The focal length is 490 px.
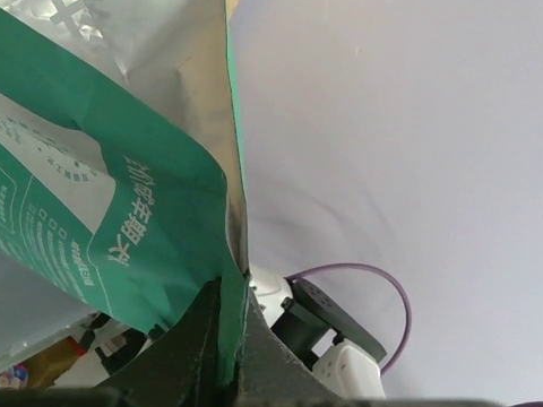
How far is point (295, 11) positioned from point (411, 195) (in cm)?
28.9

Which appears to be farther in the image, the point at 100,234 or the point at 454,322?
the point at 454,322

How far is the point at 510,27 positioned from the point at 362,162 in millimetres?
230

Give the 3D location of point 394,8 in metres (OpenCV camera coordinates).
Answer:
(0.149, -0.238, 0.598)

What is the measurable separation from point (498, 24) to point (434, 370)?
0.451 metres

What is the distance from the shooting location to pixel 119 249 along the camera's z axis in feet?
0.520

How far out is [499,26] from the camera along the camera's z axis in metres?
0.550

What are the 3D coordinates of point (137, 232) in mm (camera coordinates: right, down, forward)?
(-43, 9, 153)

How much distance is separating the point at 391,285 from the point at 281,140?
25.8 cm

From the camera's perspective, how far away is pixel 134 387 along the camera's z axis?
7.2cm

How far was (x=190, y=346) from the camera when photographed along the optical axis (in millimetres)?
93

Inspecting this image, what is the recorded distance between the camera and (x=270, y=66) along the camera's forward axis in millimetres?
692

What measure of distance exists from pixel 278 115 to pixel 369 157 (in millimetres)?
146

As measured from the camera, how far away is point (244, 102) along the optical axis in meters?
0.725

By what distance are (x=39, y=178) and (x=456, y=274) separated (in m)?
0.575

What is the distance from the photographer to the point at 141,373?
0.079m

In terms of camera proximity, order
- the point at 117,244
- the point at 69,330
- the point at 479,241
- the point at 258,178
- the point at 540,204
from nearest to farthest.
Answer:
the point at 117,244 → the point at 540,204 → the point at 479,241 → the point at 258,178 → the point at 69,330

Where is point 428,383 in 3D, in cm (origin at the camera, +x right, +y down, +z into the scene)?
(22.0, 25.4, 68.6)

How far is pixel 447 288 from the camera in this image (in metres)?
0.643

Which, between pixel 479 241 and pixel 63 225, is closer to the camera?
pixel 63 225

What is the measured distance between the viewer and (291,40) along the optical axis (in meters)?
0.670

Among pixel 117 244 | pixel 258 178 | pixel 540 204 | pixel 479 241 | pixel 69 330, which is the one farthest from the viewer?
pixel 69 330
